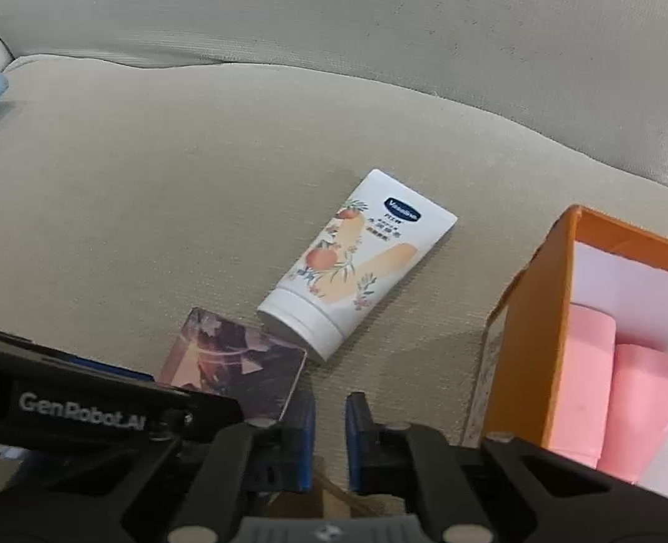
Input: How much farther from the viewer is the spot at pixel (486, 356) than the spot at pixel (591, 245)? Answer in a sentence.
Output: The spot at pixel (486, 356) sits 65 millimeters further back.
Input: How much farther from the viewer is the spot at pixel (1, 225) than the spot at pixel (441, 414)? Answer in a sentence.
Output: The spot at pixel (1, 225) sits 58 millimeters further back.
Input: How much farther from the viewer is the spot at pixel (258, 16) than the spot at pixel (31, 484)? Answer in a sentence.
Output: The spot at pixel (258, 16) sits 265 millimeters further back.
Input: What's the camera depth reading for the spot at pixel (134, 313)? Tell me briefly.
Output: About 231 millimeters from the camera.
Input: How far do you reckon the spot at pixel (591, 245) is from the spot at pixel (1, 225)? Answer in a sentence.
Output: My estimate is 340 millimeters.
Input: How far is the spot at pixel (31, 484) located from the spot at pixel (441, 414)? Answer in a sentence.
Output: I'd say 180 millimeters.
